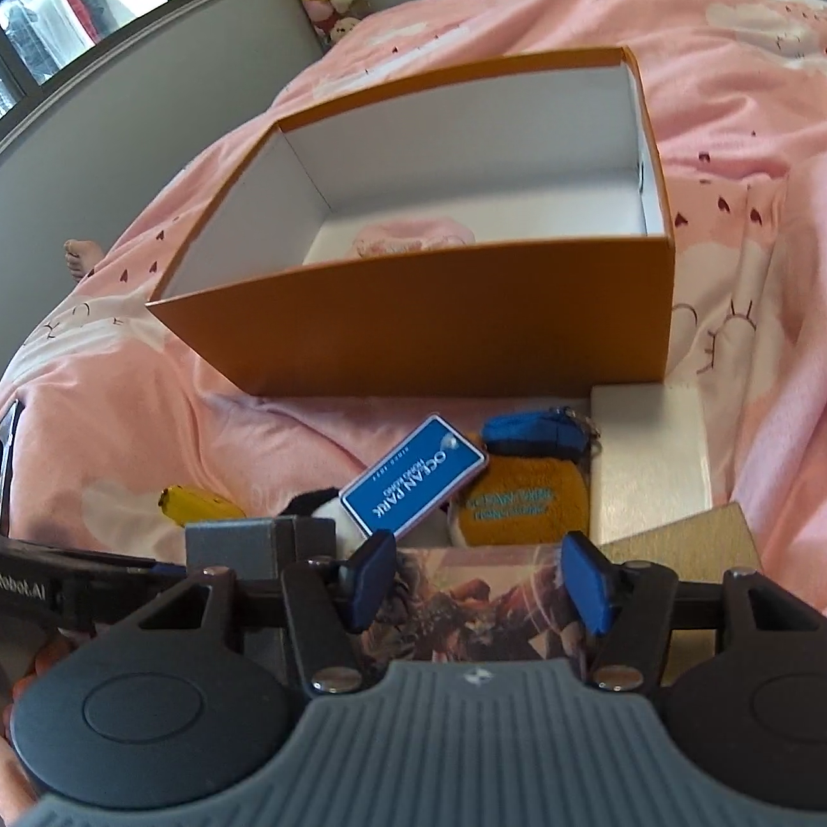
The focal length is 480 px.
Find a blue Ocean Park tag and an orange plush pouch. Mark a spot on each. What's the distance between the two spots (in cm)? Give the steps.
Blue Ocean Park tag: pixel (432, 459), depth ≈ 20.6 cm
Orange plush pouch: pixel (521, 499), depth ≈ 19.8 cm
Gap in the image plane ≈ 4.1 cm
Depth gap = 20.6 - 19.8 = 0.8 cm
Distance = sqrt(gap in the image plane^2 + depth gap^2) = sqrt(4.1^2 + 0.8^2) = 4.2 cm
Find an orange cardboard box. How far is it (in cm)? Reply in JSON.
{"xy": [535, 151], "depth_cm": 33.8}
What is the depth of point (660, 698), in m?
0.051
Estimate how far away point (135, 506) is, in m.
0.257
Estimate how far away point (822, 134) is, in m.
0.291
